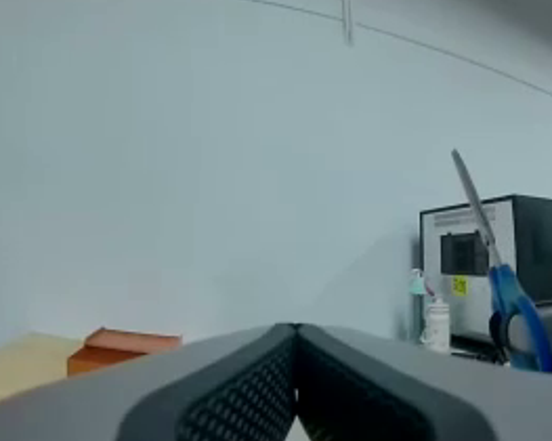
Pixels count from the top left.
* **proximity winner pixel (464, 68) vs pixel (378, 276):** pixel (378, 276)
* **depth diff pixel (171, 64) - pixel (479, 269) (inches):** 9.2
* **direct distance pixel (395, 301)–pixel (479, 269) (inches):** 15.7
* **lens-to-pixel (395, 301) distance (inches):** 46.5
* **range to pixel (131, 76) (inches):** 40.8
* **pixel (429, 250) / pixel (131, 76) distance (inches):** 49.5
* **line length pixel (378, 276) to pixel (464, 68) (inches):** 48.7
